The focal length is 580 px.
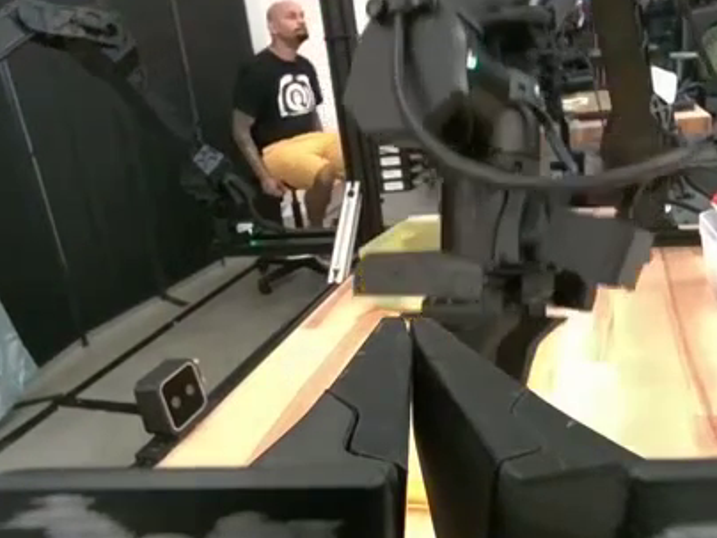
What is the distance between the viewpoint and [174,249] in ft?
9.845

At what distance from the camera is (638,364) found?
46.1 cm

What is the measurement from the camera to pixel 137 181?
2781 mm

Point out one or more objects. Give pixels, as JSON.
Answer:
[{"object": "seated person", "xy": [286, 103]}]

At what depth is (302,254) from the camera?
2.909ft

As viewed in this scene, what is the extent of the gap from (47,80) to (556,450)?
9.068 ft

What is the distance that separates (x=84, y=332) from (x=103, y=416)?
628 millimetres

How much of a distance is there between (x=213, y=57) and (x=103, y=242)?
127.0 centimetres

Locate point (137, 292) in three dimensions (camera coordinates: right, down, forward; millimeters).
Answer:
(-1067, 110, 2800)

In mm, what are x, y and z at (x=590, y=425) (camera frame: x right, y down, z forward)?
(162, 109, 403)

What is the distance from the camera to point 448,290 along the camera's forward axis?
257 mm

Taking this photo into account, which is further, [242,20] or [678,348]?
[242,20]

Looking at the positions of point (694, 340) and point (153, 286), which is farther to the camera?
point (153, 286)

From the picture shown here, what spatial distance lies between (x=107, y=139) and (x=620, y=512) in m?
2.898

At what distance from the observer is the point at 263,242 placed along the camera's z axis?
3.019 ft

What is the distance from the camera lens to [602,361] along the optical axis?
0.475 metres

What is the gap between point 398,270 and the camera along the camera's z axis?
26.5cm

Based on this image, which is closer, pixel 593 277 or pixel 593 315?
pixel 593 277
